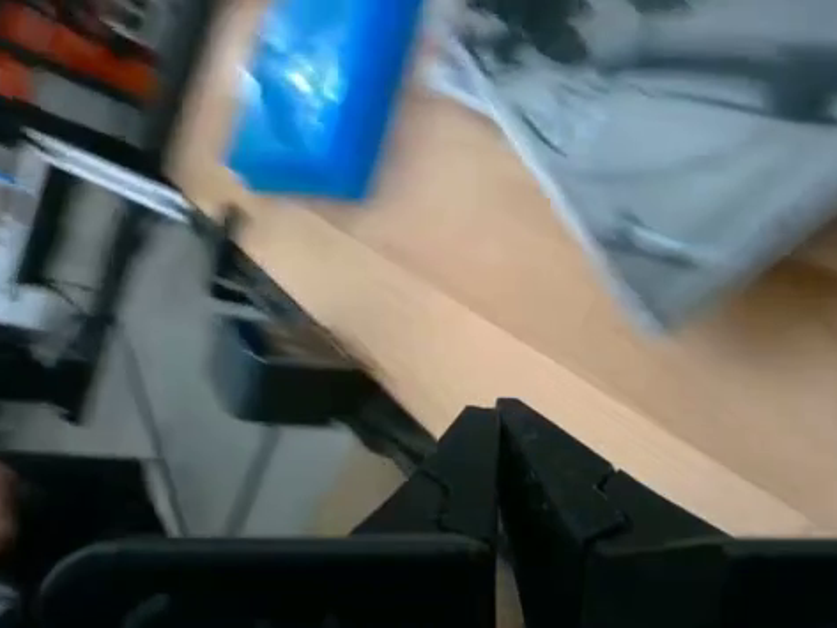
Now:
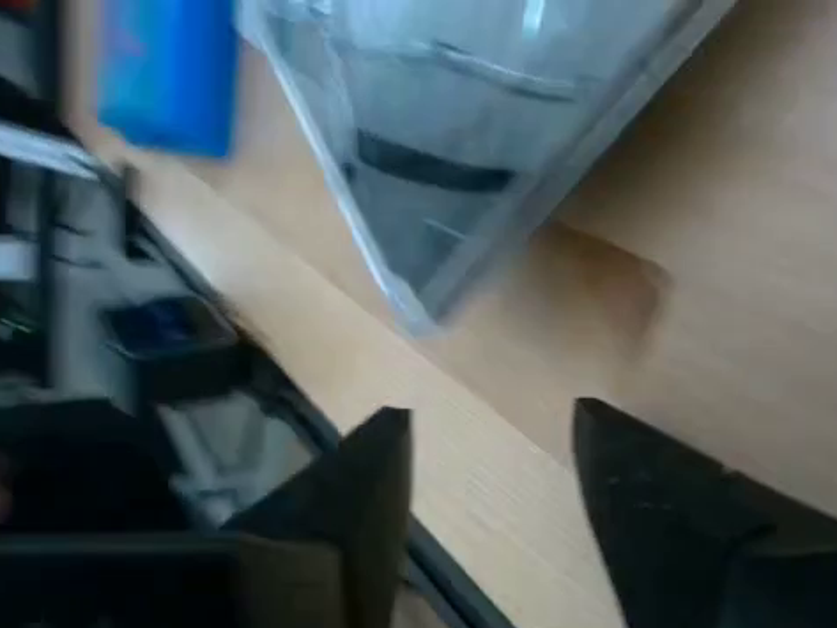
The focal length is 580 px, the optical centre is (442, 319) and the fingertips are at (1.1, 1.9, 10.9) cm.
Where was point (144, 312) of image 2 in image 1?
[265, 327]
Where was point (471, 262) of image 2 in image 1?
[718, 272]
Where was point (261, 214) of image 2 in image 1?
[396, 250]
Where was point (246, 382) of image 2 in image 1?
[351, 414]
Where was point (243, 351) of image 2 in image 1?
[358, 379]
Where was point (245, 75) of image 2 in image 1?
[398, 127]
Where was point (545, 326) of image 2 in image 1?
[756, 354]
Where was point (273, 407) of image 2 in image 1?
[378, 442]
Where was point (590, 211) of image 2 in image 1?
[824, 248]
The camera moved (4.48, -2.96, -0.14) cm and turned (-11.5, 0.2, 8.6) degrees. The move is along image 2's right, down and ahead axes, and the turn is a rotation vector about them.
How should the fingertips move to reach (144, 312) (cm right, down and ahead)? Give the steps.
Same point in image 1: (265, 327)
Lens distortion: small
Without the rotation = (265, 327) rotated by (11.5, -0.2, -8.6) degrees = (255, 237)
Parallax in x = 255 - 144 = 111 px
Pixels from centre = 255 - 442 = -187 px
Depth = (focal length · move right - pixels from centre · move ahead) / parallax = (580 · 4.48 - (-187) · (-0.14)) / 111 = (2598.4 - 26.18) / 111 = 2572.22 / 111 = 23.2 cm
Right of the camera = (x - centre x) · depth / focal length = (144 - 442) · 23.2 / 580 = -11.9 cm
Down from the camera = (y - centre y) · depth / focal length = (312 - 319) · 23.2 / 580 = -0.3 cm
From the fingertips = (right, down, depth) - fingertips = (-11.9, -0.3, 23.2) - (1.1, 1.9, 10.9) = (-13.0, -2.2, 12.3) cm
Between the fingers? no
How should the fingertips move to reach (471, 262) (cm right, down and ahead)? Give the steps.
Same point in image 1: (718, 272)
Lens distortion: small
Without the rotation = (718, 272) rotated by (11.5, -0.2, -8.6) degrees = (708, 109)
Parallax in x = 708 - 471 = 237 px
Pixels from centre = 708 - 442 = 266 px
Depth = (focal length · move right - pixels from centre · move ahead) / parallax = (580 · 4.48 - 266 · (-0.14)) / 237 = (2598.4 - (-37.24)) / 237 = 2635.64 / 237 = 11.1 cm
Right of the camera = (x - centre x) · depth / focal length = (471 - 442) · 11.1 / 580 = 0.6 cm
Down from the camera = (y - centre y) · depth / focal length = (262 - 319) · 11.1 / 580 = -1.1 cm
From the fingertips = (right, down, depth) - fingertips = (0.6, -1.1, 11.1) - (1.1, 1.9, 10.9) = (-0.5, -3.0, 0.2) cm
Between the fingers? no
